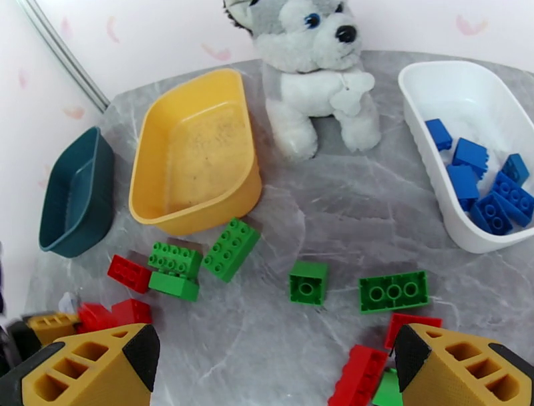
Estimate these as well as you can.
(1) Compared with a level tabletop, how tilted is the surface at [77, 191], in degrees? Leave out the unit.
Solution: 3
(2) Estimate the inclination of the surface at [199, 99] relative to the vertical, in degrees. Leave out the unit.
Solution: 10
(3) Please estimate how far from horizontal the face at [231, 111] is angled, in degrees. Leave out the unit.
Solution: 3
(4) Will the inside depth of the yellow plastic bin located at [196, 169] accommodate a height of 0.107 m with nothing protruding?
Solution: Nope.
